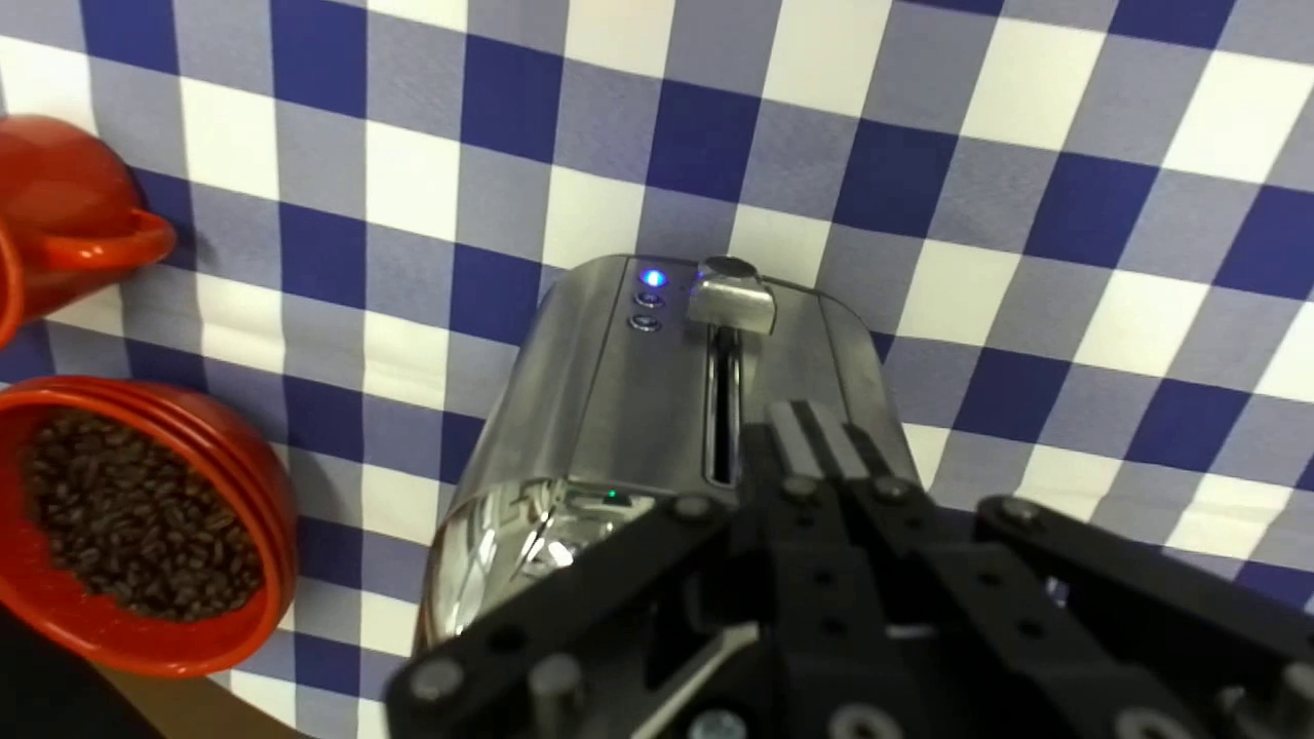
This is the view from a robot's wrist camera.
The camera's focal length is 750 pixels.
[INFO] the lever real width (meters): 0.030
